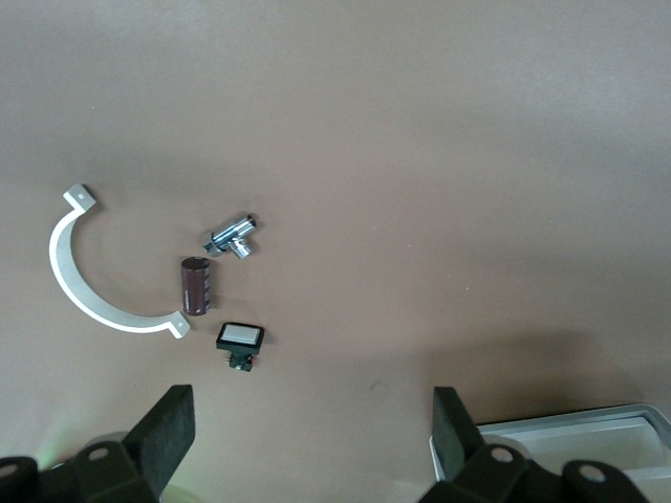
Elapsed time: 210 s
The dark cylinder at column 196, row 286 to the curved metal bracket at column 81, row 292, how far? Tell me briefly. 14.5 centimeters
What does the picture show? A few small hardware parts lie on a plain greyish-brown surface, with black gripper fingers at the bottom and part of a pale bin at the lower right.
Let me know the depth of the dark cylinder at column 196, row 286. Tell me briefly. 44.3 centimeters, roughly.
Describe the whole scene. On the left of a plain greyish-brown surface are a curved silver bracket, a shiny metal fitting, a dark brown cylinder and a small black part with a pale rectangular top. Two black gripper fingers reach in from the bottom edge. A pale, grey-rimmed container is partly visible at the lower right, behind one of the fingers.
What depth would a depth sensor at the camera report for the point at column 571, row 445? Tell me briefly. Looks like 51.4 centimeters.
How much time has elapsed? 210 seconds
